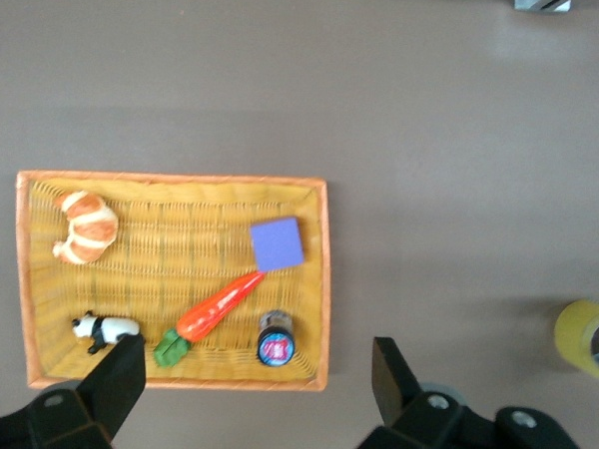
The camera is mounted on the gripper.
From the wrist camera view, is the basket at (181, 246) on the gripper's left side?
1. Yes
2. No
Answer:
1
Measure how far the croissant at (92, 219) sits above or below the gripper's centerline in the wrist view.
1. down: 1.0in
2. up: 1.0in
Answer:
2
how far the cube at (276, 238) from gripper fingers
1. 28.9in
2. 13.3in
Answer:
2
From the tips of the fingers, how far forward along the approach axis is the basket at (181, 246)?
1. 47.2in
2. 27.0in
3. 15.5in
Answer:
3
Is the croissant at (92, 219) to the gripper's left or to its right?
1. left
2. right
Answer:
1
What's the remaining forward stroke to the croissant at (92, 219)?
1. 60.8in
2. 13.5in
3. 28.6in
Answer:
2
